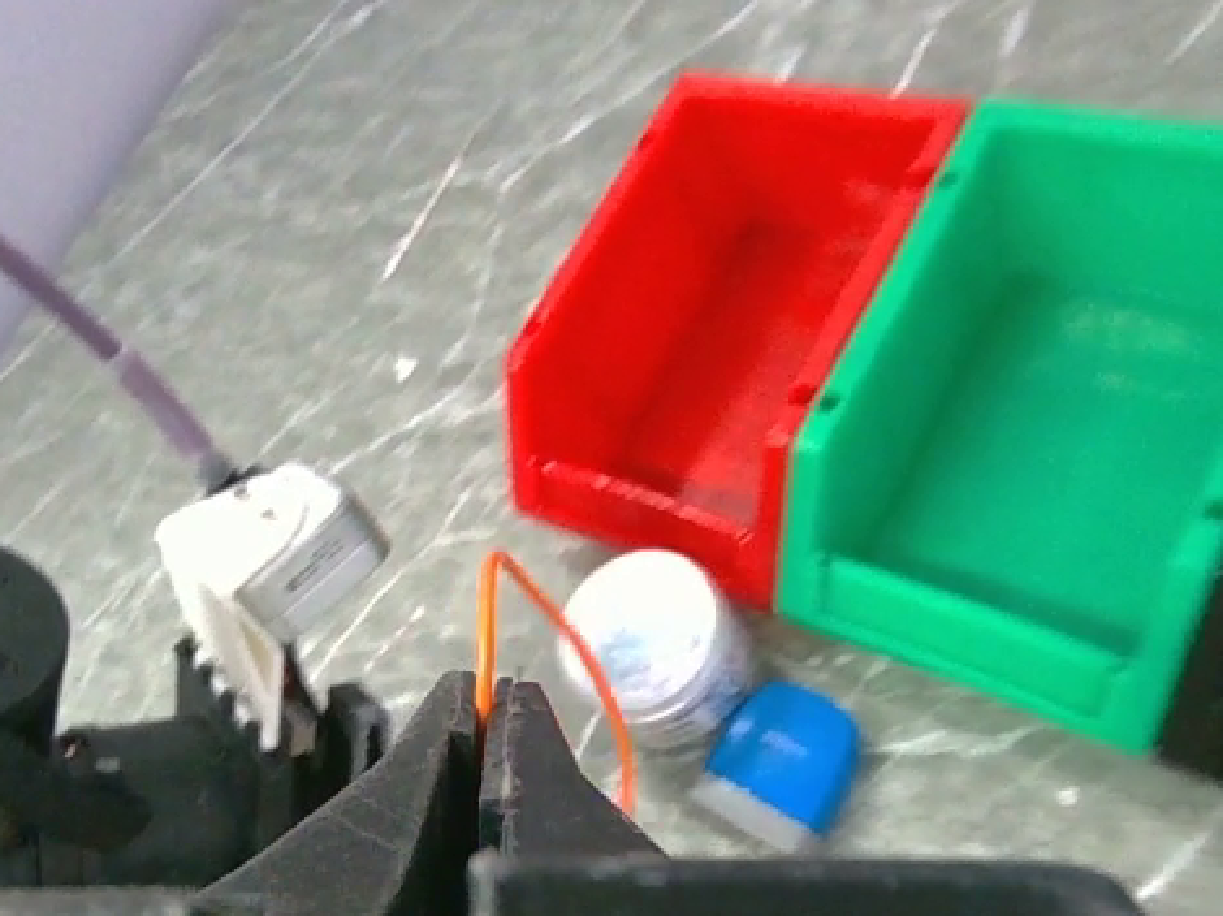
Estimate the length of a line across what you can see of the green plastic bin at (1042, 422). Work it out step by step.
Real span: about 18.2 cm
Edge pixels: (940, 673), (1175, 122)
Apparent span = sqrt((1175 - 940)^2 + (673 - 122)^2) = 599 px
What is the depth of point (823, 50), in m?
0.527
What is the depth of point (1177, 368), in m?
0.389
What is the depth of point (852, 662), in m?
0.398
